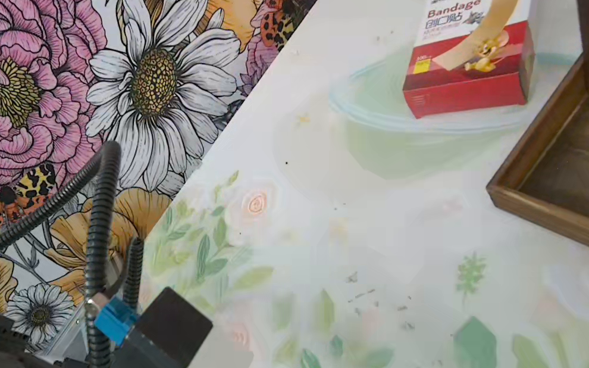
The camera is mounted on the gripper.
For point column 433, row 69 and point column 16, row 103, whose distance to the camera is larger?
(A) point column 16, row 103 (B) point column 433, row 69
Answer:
A
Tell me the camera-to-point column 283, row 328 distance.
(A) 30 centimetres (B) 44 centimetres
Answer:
B
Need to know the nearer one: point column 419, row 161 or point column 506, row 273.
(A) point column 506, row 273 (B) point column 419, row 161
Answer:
A
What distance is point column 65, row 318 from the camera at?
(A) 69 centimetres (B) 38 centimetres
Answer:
A
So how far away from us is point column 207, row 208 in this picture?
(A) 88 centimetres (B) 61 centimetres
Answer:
B
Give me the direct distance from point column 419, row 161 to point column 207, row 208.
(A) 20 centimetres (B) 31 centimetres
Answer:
B
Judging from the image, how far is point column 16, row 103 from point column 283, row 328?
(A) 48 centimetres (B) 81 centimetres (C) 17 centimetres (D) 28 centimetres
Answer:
A
